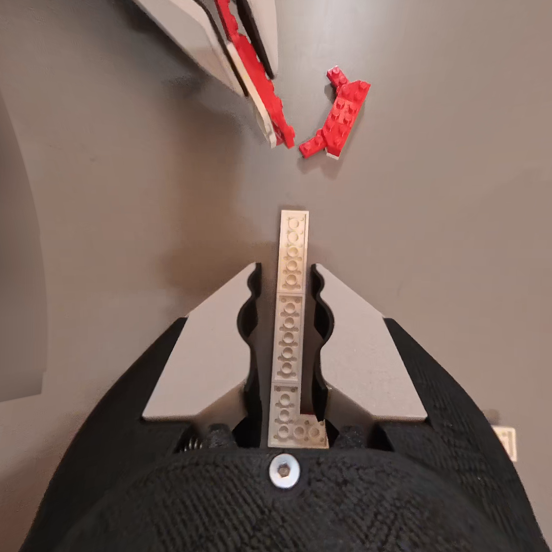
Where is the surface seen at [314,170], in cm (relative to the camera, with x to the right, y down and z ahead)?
(2.5, -6.5, 16.7)

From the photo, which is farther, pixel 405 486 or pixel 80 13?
pixel 80 13

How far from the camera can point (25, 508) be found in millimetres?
138

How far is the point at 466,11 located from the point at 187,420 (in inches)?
11.40

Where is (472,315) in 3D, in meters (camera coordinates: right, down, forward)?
(0.115, 0.024, 0.147)

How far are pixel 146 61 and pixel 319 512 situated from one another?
9.78 inches

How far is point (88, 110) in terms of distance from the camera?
180 millimetres

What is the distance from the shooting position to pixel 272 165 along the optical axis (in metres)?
0.169

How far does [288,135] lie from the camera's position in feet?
0.381

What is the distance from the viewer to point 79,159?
174mm

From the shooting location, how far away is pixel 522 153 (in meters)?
0.163

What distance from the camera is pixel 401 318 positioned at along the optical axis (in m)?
0.148

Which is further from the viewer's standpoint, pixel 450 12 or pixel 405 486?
pixel 450 12

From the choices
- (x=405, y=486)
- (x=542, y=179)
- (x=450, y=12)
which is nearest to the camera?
(x=405, y=486)

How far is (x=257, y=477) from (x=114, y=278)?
14.9 cm

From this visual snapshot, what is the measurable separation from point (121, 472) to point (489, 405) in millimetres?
176

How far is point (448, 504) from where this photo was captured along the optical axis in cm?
4.2

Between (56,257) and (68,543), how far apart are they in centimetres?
16.4

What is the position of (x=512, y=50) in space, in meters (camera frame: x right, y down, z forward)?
(0.159, -0.150, 0.176)

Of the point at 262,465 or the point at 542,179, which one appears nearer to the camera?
the point at 262,465

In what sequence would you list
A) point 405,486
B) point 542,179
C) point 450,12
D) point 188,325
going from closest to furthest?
1. point 405,486
2. point 188,325
3. point 542,179
4. point 450,12

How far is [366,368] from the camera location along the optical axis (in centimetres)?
7.3
